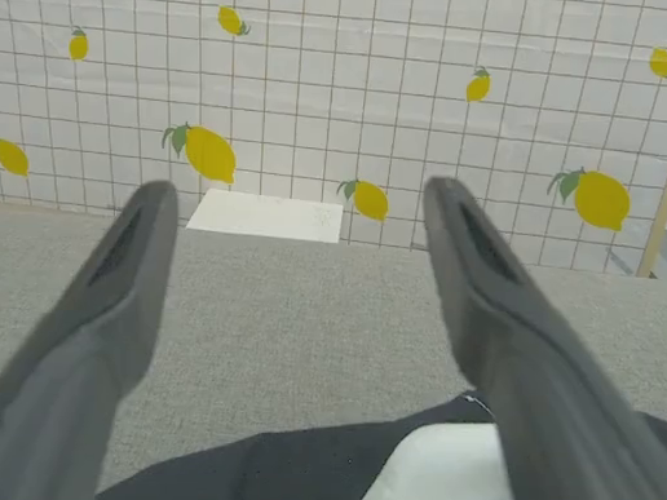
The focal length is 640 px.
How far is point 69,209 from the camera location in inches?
40.93

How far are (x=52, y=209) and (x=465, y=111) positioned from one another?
69.2 cm

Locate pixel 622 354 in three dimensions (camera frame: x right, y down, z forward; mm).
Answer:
(162, 58, 387)

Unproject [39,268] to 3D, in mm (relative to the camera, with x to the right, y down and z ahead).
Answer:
(-199, 12, 416)

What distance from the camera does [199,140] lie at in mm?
959

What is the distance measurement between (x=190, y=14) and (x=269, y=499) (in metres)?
0.753

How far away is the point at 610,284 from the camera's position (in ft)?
1.535

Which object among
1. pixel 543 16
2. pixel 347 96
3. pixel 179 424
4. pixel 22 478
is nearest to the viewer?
pixel 22 478

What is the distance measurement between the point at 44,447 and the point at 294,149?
2.985 ft

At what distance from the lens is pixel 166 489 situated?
0.895ft

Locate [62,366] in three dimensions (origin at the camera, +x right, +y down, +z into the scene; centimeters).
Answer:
(-3.2, 1.4, 7.5)

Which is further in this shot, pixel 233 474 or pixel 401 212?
pixel 401 212

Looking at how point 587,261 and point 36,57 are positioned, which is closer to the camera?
point 36,57

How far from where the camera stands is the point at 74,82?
923 millimetres

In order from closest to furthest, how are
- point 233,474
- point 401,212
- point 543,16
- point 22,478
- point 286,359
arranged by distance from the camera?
point 22,478 → point 233,474 → point 286,359 → point 543,16 → point 401,212

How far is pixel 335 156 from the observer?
0.960m

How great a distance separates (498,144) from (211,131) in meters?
0.427

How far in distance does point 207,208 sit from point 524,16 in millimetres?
525

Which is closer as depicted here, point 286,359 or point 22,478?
point 22,478

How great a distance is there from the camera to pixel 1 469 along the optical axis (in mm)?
63

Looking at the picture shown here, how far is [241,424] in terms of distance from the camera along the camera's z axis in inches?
12.35

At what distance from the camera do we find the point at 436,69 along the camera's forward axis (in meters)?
0.881

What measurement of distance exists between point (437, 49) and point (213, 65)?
32.2 cm
